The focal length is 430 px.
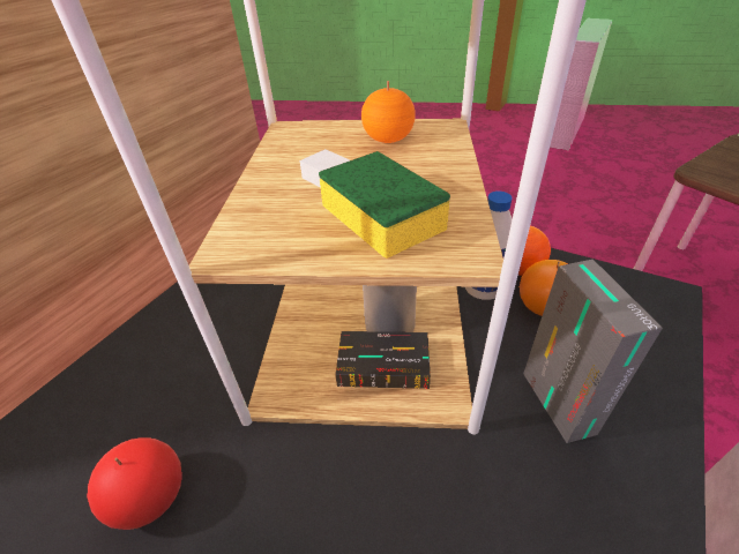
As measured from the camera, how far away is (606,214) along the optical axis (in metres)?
1.912

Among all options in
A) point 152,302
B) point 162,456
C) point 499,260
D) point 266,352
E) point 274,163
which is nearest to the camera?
point 499,260

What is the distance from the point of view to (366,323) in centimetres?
58.0

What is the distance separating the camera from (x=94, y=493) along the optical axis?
1.271ft

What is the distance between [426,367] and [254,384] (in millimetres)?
216

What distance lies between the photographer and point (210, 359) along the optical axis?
57.7cm

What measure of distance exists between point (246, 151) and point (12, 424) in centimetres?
60.5

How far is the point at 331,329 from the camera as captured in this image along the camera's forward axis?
59.5 centimetres

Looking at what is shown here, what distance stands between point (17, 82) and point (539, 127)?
0.613 metres

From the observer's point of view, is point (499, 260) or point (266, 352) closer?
point (499, 260)

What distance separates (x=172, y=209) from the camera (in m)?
0.781

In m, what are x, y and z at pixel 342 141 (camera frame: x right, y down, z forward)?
(-0.034, -0.168, 0.535)

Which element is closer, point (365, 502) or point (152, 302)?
point (365, 502)

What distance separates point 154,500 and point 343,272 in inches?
10.82

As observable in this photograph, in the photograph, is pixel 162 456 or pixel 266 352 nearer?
pixel 162 456

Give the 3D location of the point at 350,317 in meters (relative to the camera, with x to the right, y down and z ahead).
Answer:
(-0.027, 0.058, 0.610)

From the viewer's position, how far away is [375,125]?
1.617ft

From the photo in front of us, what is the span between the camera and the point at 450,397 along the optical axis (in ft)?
1.668

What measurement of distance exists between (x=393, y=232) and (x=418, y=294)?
0.306 meters

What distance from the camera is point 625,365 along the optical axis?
0.386 metres

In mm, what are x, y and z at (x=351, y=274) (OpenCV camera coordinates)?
(-14, -2, 348)

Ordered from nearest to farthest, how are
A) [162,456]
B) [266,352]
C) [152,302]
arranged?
1. [162,456]
2. [266,352]
3. [152,302]

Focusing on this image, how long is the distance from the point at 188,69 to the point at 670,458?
33.99 inches
